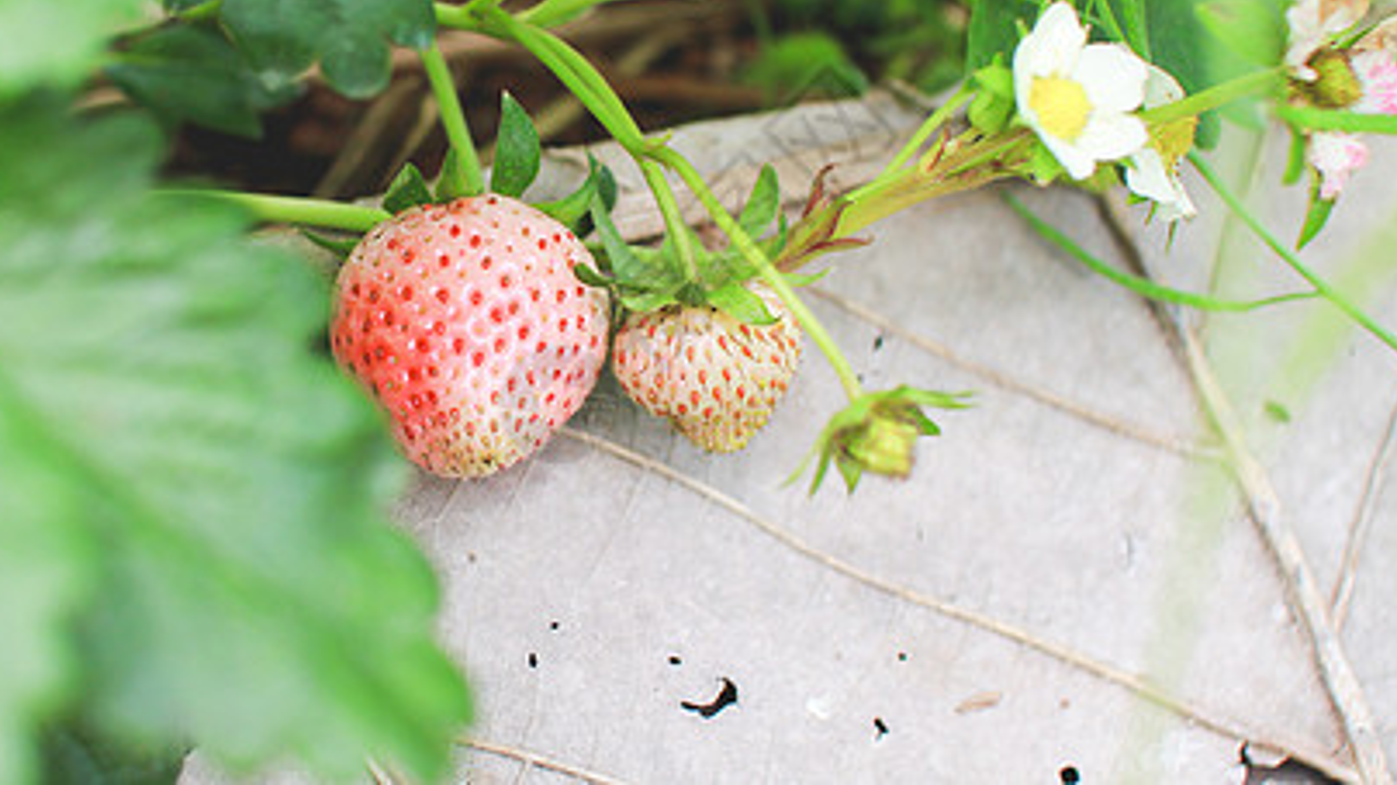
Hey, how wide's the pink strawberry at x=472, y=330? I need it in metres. 0.031
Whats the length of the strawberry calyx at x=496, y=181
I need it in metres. 0.037
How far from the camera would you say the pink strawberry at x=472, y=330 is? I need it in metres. 0.246
